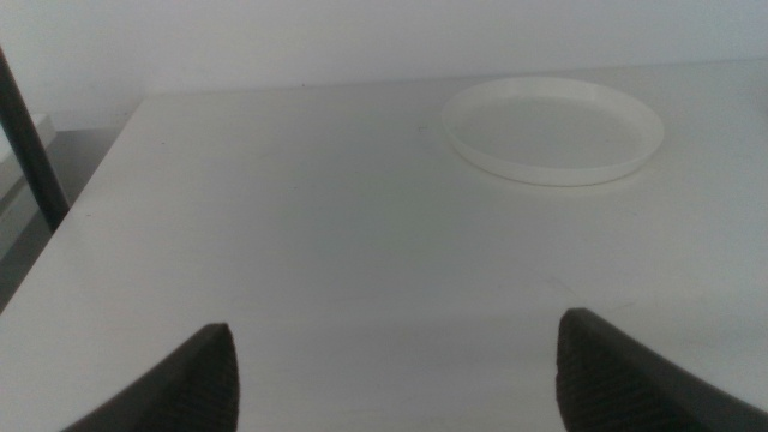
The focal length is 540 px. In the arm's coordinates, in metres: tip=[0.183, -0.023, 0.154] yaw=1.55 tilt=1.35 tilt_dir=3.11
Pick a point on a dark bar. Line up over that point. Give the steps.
Dark bar: at (36, 151)
Spot straight below the gripper: below the image
Gap right in the image ≈ -0.249 m
Gap up in the image ≈ 0.272 m
Image right, in the arm's axes = (cos(yaw), sin(yaw)) = (cos(1.55), sin(1.55)) = (0.021, 1.000)
Image up, in the arm's axes = (-sin(yaw), cos(yaw)) = (-1.000, 0.021)
Move = gap right × image right + gap up × image up = -0.249 × (0.021, 1.000) + 0.272 × (-1.000, 0.021) = (-0.277, -0.243) m
Target = tip + move = (0.183, -0.023) + (-0.277, -0.243) = (-0.094, -0.266) m
Length of the move = √((-0.277)² + (-0.243)²) = 0.368 m
Already lined up (within 0.02 m)? 0.368 ≥ 0.02, so no
